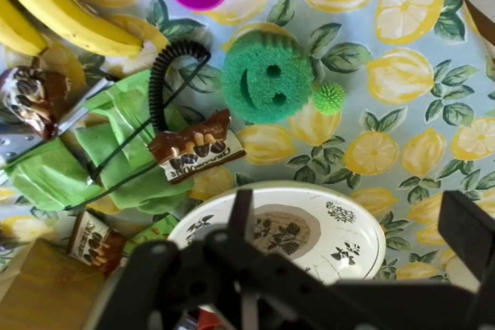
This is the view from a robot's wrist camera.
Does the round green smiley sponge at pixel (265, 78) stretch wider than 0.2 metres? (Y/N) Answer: N
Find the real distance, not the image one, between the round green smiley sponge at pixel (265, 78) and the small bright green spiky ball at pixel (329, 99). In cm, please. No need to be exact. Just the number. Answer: 8
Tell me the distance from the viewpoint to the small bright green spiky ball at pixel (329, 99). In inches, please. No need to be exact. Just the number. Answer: 15
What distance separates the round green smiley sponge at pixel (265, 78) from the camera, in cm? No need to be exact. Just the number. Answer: 36
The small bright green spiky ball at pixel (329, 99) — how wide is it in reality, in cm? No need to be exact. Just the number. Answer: 4
